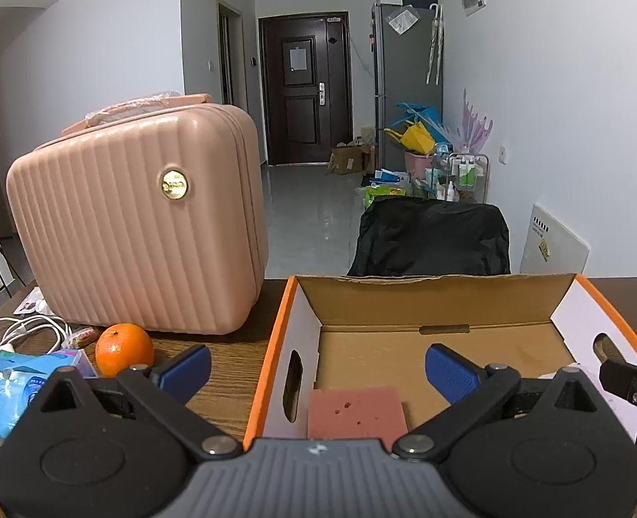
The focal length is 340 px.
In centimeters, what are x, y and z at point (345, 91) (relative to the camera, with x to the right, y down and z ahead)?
(34.9, -221.2, 406.3)

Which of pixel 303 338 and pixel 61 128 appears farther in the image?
pixel 61 128

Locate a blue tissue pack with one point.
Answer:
(11,391)

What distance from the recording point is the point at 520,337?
32.2 centimetres

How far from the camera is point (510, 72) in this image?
125.5 cm

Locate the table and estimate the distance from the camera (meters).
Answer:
(231, 368), 0.313 meters

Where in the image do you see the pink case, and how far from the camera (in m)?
(141,233), 0.282 m

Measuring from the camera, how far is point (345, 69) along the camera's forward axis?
391.4 cm

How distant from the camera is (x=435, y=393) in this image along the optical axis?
27.4 centimetres

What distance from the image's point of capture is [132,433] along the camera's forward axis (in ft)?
0.183

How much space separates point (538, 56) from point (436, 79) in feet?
5.048

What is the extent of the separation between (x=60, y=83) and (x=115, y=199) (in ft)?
10.320

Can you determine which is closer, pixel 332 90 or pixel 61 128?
pixel 61 128

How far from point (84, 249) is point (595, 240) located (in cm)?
123.9

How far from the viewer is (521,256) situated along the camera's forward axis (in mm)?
1331

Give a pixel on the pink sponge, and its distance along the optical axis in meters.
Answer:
(357, 413), 0.223 meters

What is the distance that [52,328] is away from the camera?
1.174 feet

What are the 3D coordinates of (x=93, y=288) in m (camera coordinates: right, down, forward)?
(-0.253, 0.032, 0.316)

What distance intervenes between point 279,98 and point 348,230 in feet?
8.585

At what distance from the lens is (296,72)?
3.971 m

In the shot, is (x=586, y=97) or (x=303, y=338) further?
(x=586, y=97)
